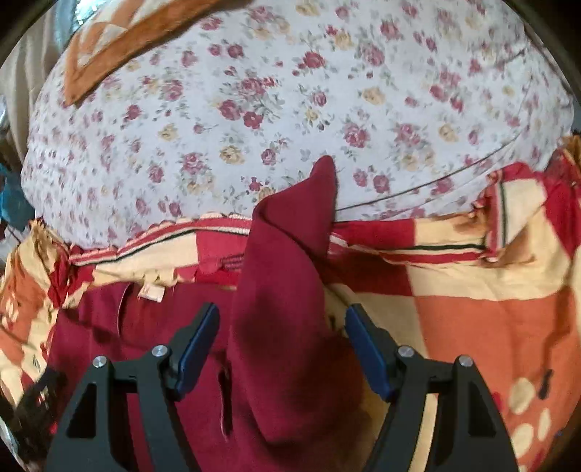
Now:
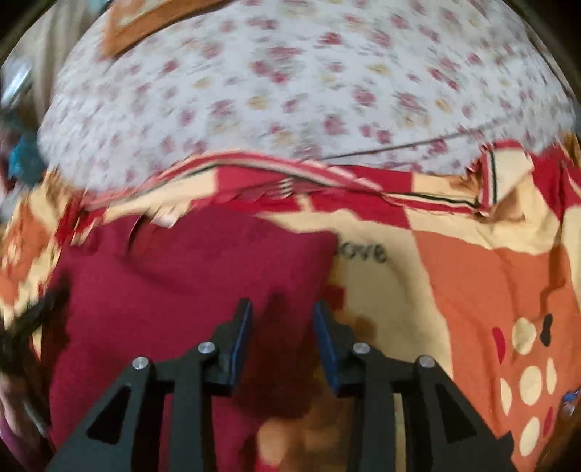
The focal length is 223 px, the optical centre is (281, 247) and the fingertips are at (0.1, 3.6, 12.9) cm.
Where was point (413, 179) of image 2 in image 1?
[415, 228]
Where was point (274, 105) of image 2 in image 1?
[251, 155]
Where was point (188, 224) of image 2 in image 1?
[175, 298]
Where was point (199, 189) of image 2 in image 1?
[181, 257]
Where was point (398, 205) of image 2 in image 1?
[399, 265]
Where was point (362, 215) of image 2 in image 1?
[359, 286]
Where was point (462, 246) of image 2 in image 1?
[467, 306]
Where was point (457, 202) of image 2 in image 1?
[463, 247]
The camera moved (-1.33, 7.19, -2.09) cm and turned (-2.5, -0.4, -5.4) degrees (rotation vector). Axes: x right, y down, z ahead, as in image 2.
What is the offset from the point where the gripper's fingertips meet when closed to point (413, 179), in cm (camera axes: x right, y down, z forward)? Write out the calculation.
In image 1: (415, 228)
Lens distortion: too large to triangulate
Depth ≈ 24.1 cm
Right of the camera ≈ 17.2 cm
Down from the camera ≈ -8.9 cm
Offset = (right, down, depth) − fingertips = (17.2, -8.9, 24.1) − (0.1, 3.6, 12.9) = (17.1, -12.5, 11.2) cm
Is that point where the fingertips would close? no
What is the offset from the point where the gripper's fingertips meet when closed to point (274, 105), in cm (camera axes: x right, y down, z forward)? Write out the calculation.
In image 1: (251, 155)
Lens distortion: too large to triangulate
Depth ≈ 25.0 cm
Right of the camera ≈ -0.9 cm
Down from the camera ≈ -18.8 cm
Offset = (right, down, depth) − fingertips = (-0.9, -18.8, 25.0) − (0.1, 3.6, 12.9) = (-1.0, -22.4, 12.1) cm
Is that point where the fingertips would close? no
